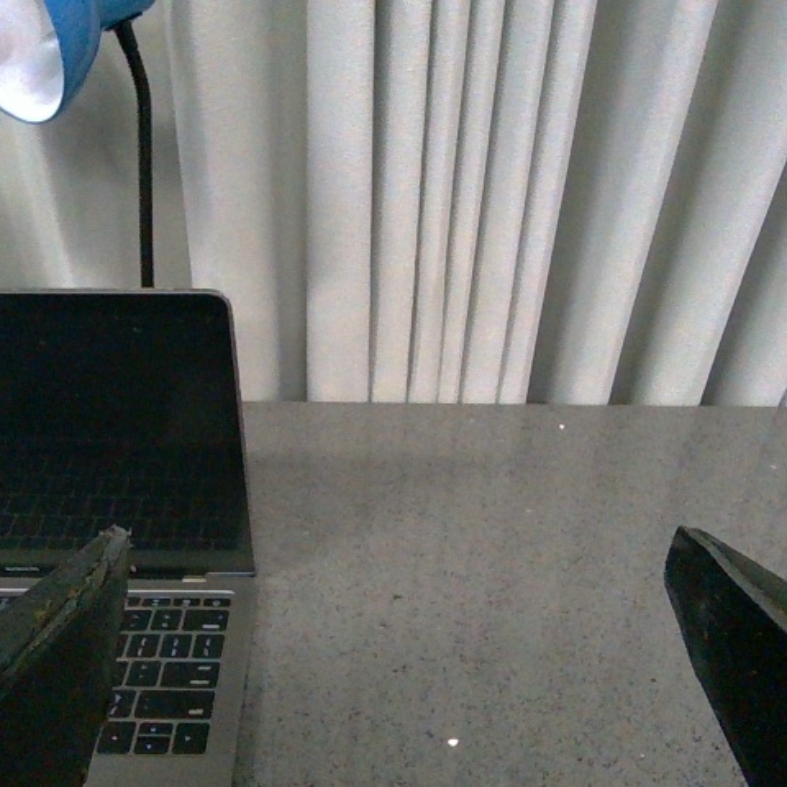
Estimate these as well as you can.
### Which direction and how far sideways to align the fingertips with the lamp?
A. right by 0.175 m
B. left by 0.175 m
B

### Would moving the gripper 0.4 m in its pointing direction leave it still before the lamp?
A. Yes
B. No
B

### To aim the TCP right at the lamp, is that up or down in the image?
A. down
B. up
B

